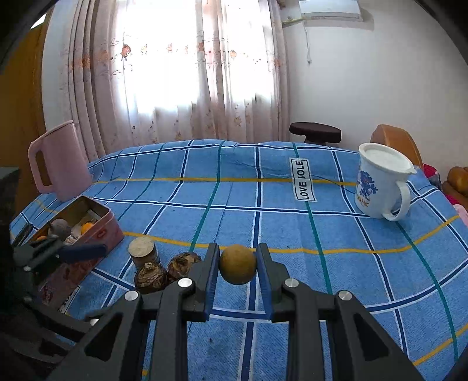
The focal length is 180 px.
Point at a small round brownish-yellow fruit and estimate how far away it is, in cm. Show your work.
Pixel: (237, 264)
Endpoints: (235, 285), (240, 244)
Size in the image = sqrt((240 - 235)^2 + (285 - 244)^2) = 41 px
True size: about 2.7 cm
Depth = focal length * true size / size in the image = 180 * 2.7 / 41 = 11.9 cm
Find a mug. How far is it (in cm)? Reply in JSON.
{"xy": [380, 185], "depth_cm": 19.1}
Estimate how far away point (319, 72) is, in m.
1.667
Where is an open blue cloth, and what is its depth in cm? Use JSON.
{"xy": [292, 223], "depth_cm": 23.3}
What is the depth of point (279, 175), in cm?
31.5
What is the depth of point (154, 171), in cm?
37.8
